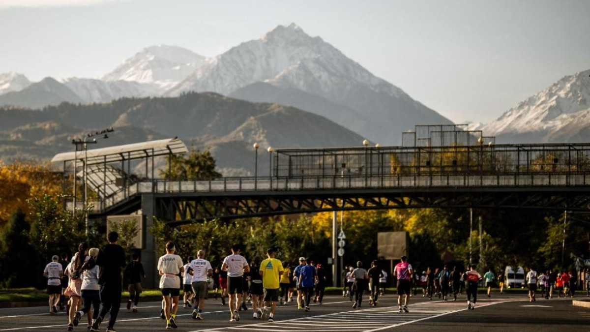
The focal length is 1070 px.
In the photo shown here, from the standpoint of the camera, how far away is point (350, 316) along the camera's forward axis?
32.9 metres

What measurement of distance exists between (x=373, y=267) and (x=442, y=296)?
22.9 metres

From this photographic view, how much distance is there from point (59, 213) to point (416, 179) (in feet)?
93.8

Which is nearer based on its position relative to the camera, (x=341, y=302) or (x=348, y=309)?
(x=348, y=309)

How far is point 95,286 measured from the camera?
2328 centimetres

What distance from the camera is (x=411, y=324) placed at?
2767 cm

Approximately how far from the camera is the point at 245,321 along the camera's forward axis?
2884 centimetres

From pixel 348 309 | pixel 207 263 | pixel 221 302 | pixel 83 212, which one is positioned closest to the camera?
pixel 207 263

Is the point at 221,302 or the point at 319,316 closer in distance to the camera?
the point at 319,316

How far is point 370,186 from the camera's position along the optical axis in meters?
79.5

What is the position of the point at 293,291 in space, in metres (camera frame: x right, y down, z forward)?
(-0.07, 7.17, 61.03)

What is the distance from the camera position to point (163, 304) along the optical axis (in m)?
27.8

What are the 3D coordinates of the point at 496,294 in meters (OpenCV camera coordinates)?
(13.85, 8.83, 73.38)

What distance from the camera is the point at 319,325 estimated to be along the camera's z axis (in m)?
27.2

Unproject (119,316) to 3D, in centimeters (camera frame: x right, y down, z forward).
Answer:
(-511, 438, 3103)

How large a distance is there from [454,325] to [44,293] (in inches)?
1041

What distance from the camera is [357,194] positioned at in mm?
79438

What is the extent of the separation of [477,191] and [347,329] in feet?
175

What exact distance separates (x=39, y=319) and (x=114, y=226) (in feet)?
113

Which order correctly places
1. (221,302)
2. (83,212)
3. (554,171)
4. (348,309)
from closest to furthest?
(348,309) → (221,302) → (83,212) → (554,171)

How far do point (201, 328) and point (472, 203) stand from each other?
2242 inches

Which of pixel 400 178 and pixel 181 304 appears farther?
pixel 400 178

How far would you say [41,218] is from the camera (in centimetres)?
6059
